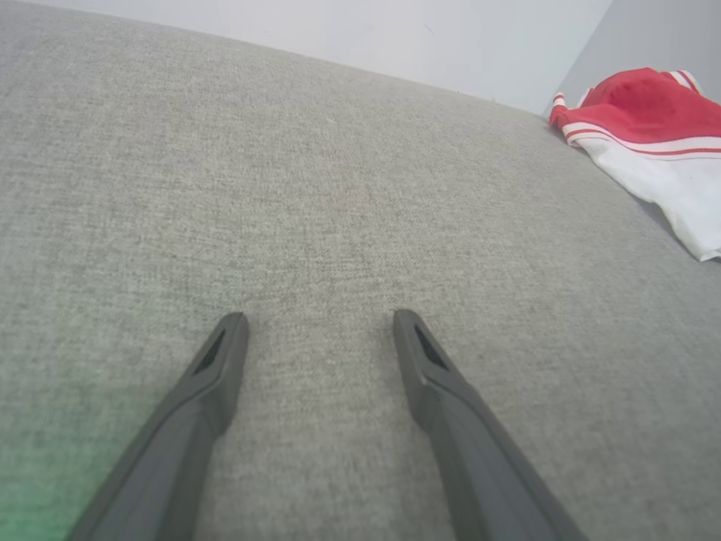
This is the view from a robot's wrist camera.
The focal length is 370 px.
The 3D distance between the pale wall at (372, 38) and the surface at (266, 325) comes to 50 cm.
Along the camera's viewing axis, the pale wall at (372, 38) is 48 cm out.
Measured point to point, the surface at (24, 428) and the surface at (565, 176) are 24 cm apart.
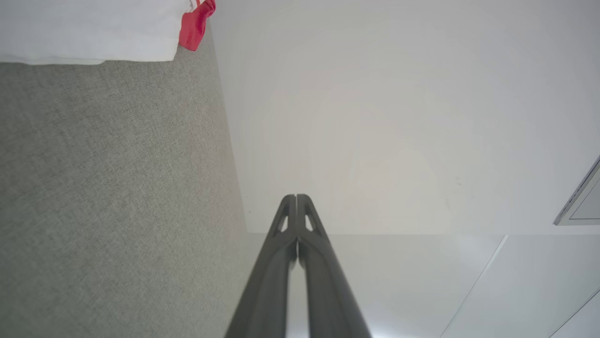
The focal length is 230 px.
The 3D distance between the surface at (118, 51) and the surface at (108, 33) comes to 1 cm.
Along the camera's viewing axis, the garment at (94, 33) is 13 cm out.
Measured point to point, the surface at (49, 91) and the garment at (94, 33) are 4 cm apart.
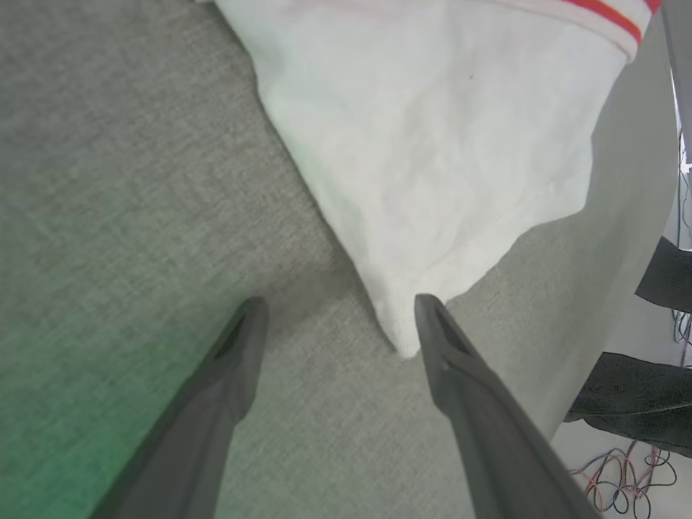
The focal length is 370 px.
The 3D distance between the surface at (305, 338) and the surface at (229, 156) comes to 6 cm.
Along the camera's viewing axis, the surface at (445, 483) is 18 cm out.
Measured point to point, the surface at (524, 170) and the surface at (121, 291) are 16 cm apart.
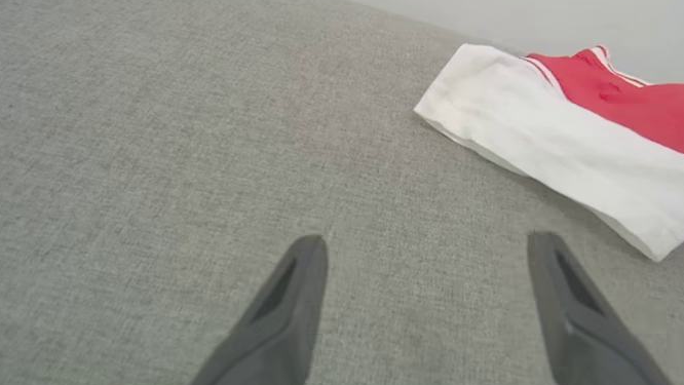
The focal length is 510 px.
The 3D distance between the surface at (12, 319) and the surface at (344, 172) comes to 12 cm.
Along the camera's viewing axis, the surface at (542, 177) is 22 cm out.
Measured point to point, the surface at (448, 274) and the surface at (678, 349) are 9 cm apart.
